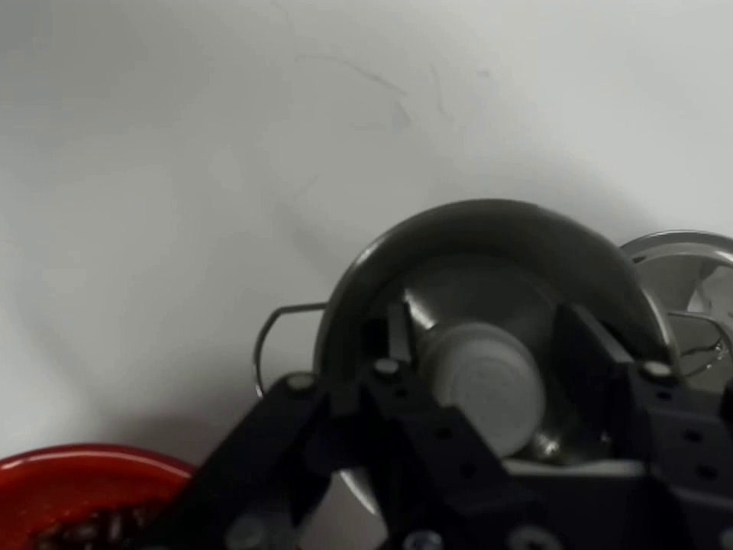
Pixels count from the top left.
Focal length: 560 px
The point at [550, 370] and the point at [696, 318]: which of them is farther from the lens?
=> point at [696, 318]
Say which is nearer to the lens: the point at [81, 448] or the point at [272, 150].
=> point at [81, 448]
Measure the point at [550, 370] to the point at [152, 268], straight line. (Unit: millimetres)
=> 158
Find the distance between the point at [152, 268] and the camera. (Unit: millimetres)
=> 229
